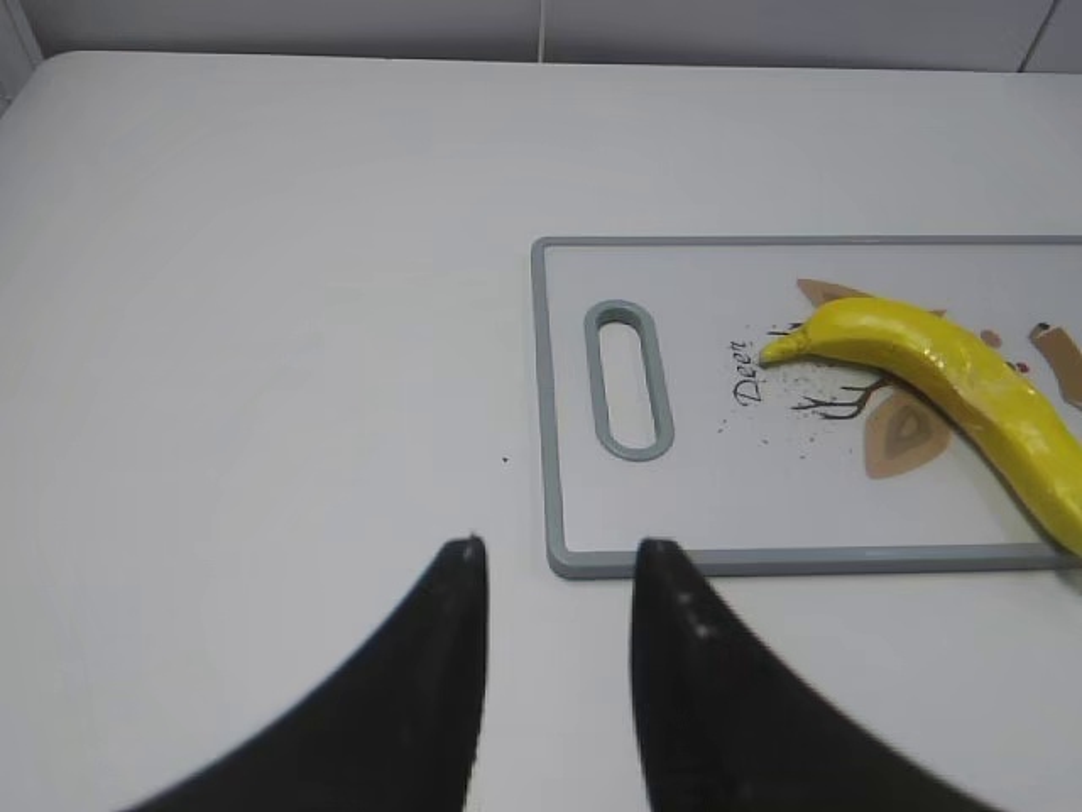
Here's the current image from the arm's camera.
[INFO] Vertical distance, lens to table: 34 centimetres
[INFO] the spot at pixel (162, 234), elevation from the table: 0 centimetres
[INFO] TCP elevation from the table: 23 centimetres
